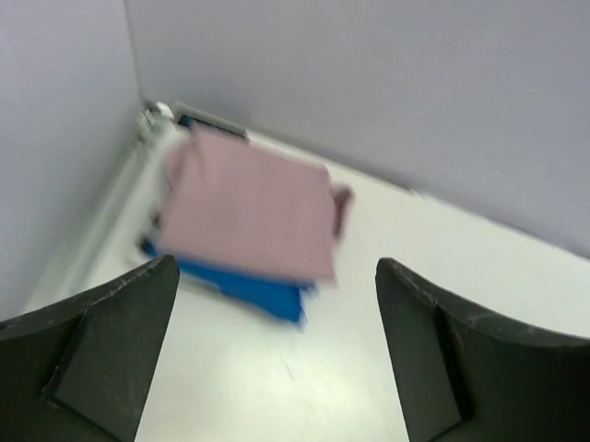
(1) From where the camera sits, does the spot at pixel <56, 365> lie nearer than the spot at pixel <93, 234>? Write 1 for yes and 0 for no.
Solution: 1
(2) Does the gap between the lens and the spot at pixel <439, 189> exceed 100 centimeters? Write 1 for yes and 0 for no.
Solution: 0
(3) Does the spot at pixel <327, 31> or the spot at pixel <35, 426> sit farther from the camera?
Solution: spot at pixel <327, 31>
